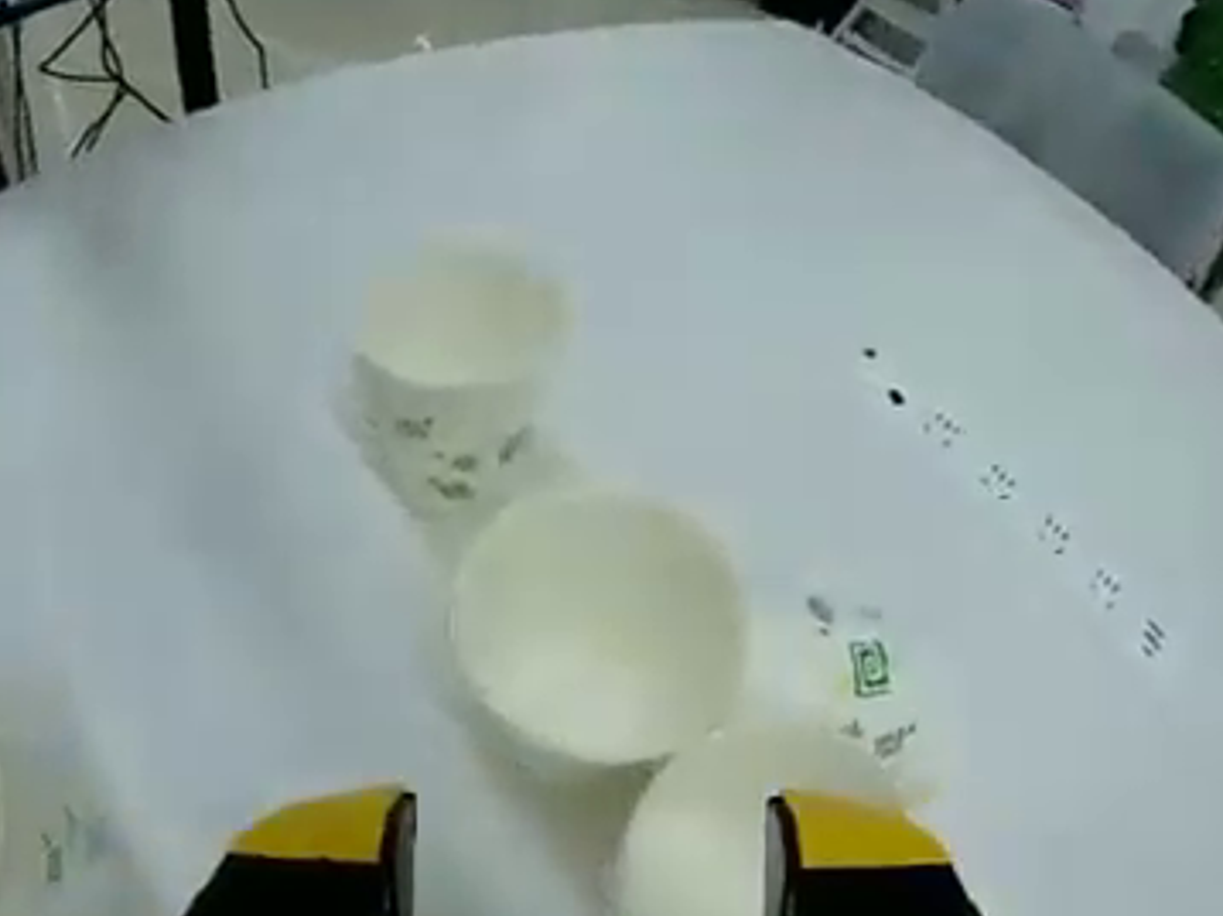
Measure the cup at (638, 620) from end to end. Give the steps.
Physical span ≈ 7.2 cm
Endpoints: (456, 651), (743, 603)
Apparent span = √((743 - 456)² + (651 - 603)²) = 291 px
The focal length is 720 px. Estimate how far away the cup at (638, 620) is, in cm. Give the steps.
Depth = focal length · physical span / apparent span = 720 · 7.2 / 291 = 17.8 cm
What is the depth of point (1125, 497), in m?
0.357
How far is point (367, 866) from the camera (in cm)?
8.0
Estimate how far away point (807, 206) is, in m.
0.494
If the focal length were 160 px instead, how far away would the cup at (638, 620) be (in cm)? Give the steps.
Depth = focal length · physical span / apparent span = 160 · 7.2 / 291 = 4.0 cm
